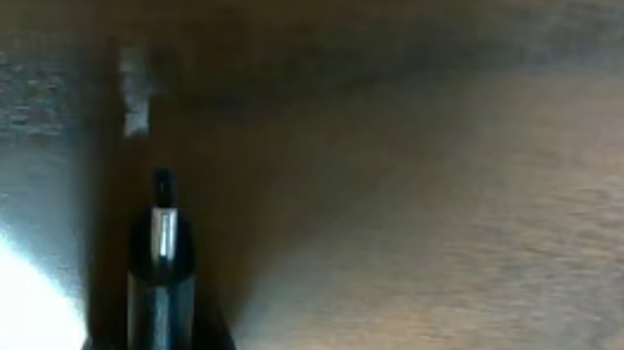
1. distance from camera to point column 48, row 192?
3 inches.
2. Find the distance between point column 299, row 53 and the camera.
3 inches.
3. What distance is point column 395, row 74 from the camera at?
3 inches.
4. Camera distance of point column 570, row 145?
3 inches.
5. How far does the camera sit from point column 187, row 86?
3 inches.
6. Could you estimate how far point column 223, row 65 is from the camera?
3 inches.
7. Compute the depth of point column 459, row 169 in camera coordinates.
3 inches.
